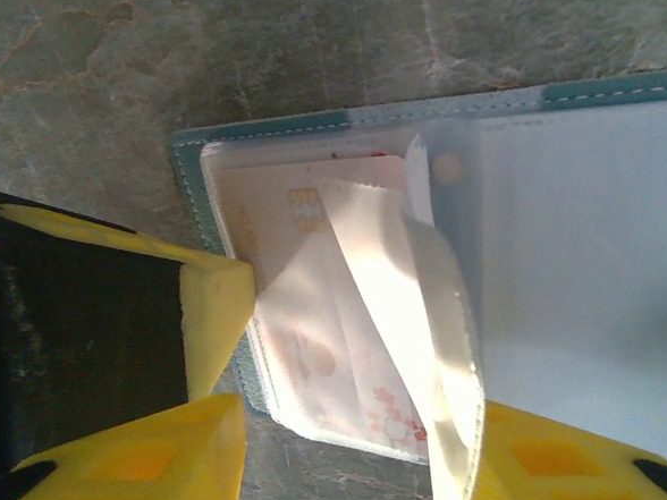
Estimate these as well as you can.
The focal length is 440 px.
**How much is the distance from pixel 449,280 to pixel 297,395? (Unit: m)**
~0.071 metres.

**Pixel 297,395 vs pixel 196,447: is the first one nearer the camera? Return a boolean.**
False

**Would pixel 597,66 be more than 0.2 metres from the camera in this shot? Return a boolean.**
False

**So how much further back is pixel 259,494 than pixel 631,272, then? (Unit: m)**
~0.115 metres.

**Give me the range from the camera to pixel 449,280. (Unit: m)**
~0.104 metres.

